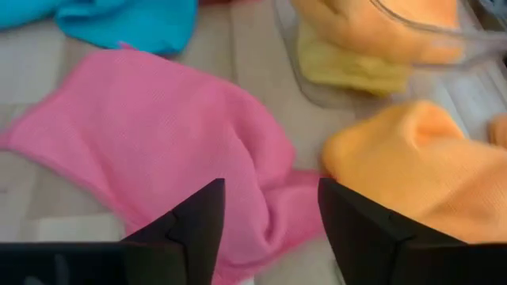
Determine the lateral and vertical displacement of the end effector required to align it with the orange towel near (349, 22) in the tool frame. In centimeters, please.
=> 6.0cm right; 7.3cm up
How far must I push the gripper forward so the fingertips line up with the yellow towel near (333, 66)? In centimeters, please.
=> Approximately 14.0cm
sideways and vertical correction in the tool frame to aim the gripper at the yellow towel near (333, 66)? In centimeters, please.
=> 6.0cm right; 4.0cm up
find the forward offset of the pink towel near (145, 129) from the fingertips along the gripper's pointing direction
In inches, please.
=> Approximately 2.5in
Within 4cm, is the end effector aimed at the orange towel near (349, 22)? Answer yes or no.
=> No
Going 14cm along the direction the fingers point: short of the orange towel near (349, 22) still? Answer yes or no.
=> No
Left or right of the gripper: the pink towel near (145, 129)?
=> Left
